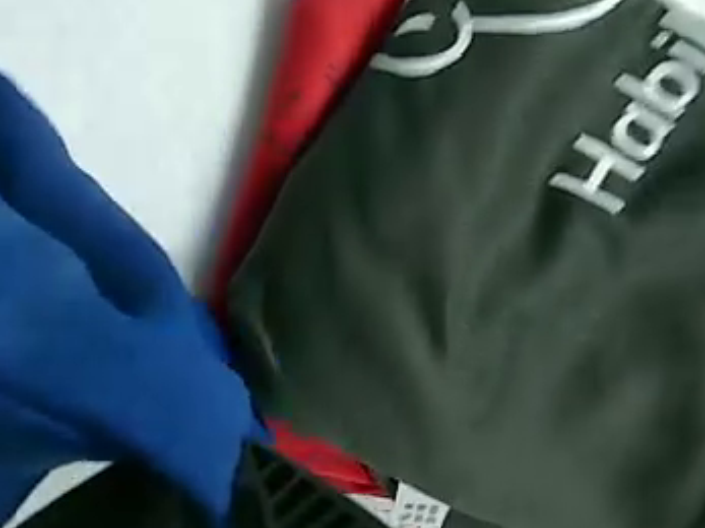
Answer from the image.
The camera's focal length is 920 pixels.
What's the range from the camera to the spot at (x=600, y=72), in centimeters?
~25.3 centimeters.
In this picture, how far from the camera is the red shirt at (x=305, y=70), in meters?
~0.250 meters.
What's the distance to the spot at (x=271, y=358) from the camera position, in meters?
~0.225 meters.
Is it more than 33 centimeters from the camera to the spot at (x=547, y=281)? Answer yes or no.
No.
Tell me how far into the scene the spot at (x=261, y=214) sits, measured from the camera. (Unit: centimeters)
~24.7 centimeters.
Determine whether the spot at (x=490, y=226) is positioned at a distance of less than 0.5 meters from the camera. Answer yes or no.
Yes.
